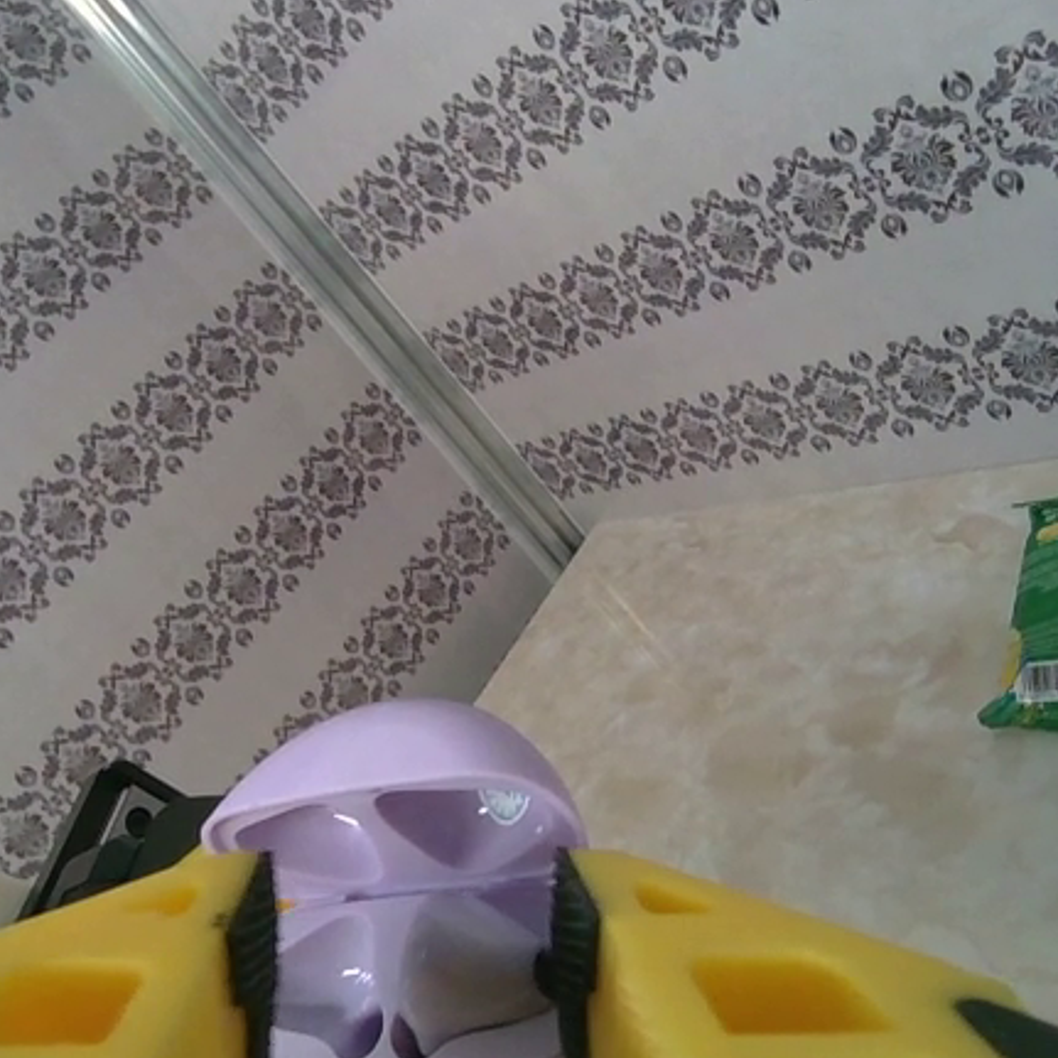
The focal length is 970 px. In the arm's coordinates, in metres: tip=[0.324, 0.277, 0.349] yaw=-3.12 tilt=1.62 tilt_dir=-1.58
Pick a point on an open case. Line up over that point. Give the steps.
Open case: pixel (401, 882)
Where the gripper would land: (569, 1040)
Gap right in the image ≈ -0.010 m
Gap up in the image ≈ 0.016 m
Image right, in the arm's axes = (cos(yaw), sin(yaw)) = (cos(-3.12), sin(-3.12)) = (-1.000, -0.022)
Image up, in the arm's axes = (-sin(yaw), cos(yaw)) = (0.022, -1.000)
Move = gap right * image right + gap up * image up = -0.010 * (-1.000, -0.022) + 0.016 * (0.022, -1.000) = (0.010, -0.016) m
Goal = tip + move = (0.324, 0.277) + (0.010, -0.016) = (0.334, 0.261) m
Distance to move = sqrt(0.010^2 + (-0.016)^2) = 0.019 m
Lined up to begin with (within 0.02 m)? 0.019 < 0.02, so yes
